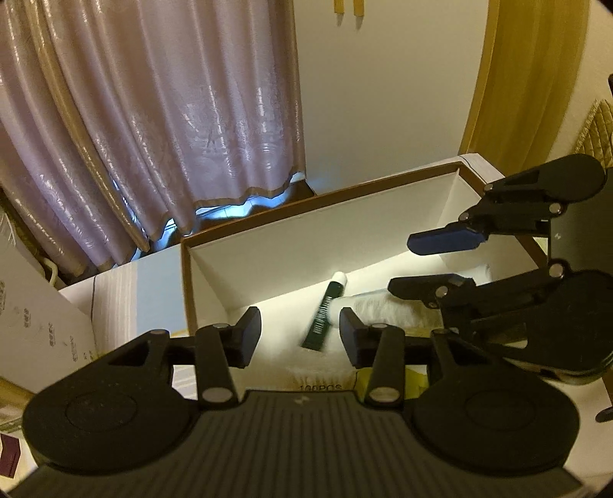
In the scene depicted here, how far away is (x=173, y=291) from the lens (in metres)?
0.283

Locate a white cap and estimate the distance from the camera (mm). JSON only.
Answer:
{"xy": [340, 277], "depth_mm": 273}

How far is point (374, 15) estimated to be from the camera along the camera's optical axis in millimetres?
449

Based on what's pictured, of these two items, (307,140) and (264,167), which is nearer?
(307,140)

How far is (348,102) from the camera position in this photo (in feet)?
2.376

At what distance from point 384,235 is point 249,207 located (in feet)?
3.862

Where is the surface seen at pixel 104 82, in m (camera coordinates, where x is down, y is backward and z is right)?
(-0.563, -0.700, -0.684)

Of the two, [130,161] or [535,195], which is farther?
[130,161]

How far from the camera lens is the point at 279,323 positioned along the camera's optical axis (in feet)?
0.841

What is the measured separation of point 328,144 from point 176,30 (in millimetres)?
698

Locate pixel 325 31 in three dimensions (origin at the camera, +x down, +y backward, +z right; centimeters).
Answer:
(-60.6, -64.9, 7.0)

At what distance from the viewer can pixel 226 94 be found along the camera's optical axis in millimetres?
970

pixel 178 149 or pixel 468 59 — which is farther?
pixel 178 149

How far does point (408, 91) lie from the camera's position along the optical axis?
19.24 inches

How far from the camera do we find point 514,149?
1.570 feet

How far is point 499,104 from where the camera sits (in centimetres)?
35.7

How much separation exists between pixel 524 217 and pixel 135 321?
35.4 cm

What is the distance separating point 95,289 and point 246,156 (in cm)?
103.5

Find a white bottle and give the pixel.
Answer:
(383,307)
